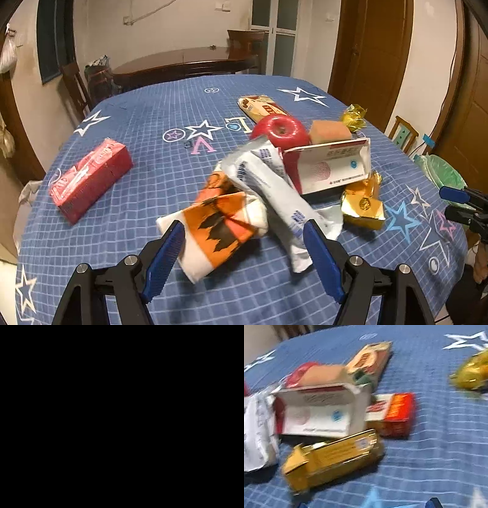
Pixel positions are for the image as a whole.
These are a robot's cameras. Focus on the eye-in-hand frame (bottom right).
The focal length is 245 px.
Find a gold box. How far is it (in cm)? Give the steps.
Position in the image: (335, 460)
Endpoints: (283, 475), (381, 439)
Size in the image = sqrt((381 - 283)^2 + (475 - 439)^2) = 104 px
Physical size: about 9.6 cm
Distance from the camera = focal length * physical size / size in the image = 245 * 9.6 / 104 = 22.6 cm
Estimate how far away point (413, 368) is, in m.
0.387
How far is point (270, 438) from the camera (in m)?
0.273
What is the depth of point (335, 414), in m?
0.251
